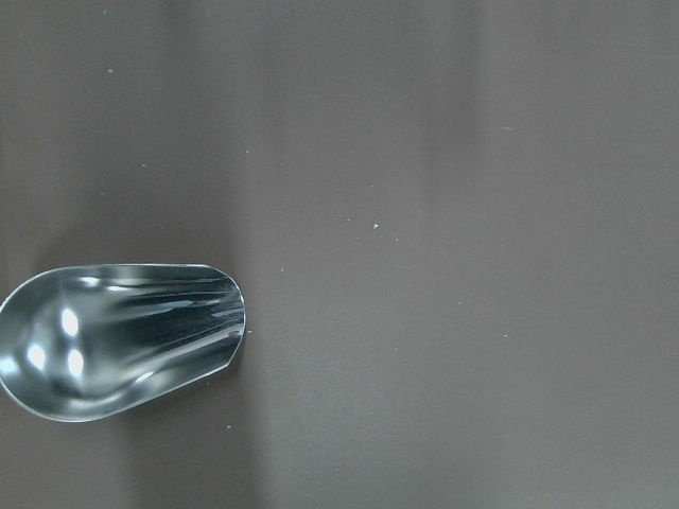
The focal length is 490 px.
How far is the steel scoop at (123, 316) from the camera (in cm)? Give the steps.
Actual span ≈ 9.3 cm
Edges: (123, 264), (123, 410)
Span in the image = 410 - 264 = 146 px
Depth = focal length × actual span / span in the image = 490 × 9.3 / 146 = 31.2 cm
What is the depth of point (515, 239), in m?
0.337
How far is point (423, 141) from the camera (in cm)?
32.8
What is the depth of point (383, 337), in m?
0.343
